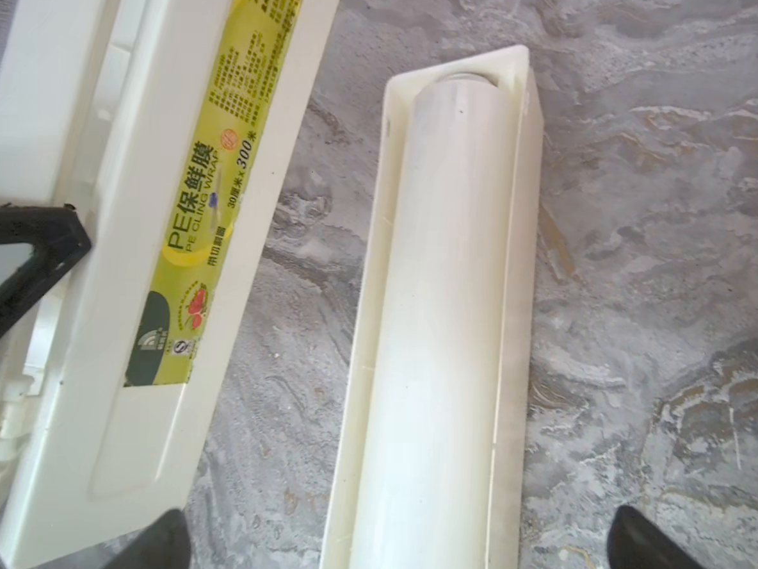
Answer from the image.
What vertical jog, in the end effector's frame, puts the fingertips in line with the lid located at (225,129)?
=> A correction of 65 mm up.
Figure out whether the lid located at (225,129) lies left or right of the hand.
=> Left, judging by the image.
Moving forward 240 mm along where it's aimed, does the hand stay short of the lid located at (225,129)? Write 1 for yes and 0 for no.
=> 0
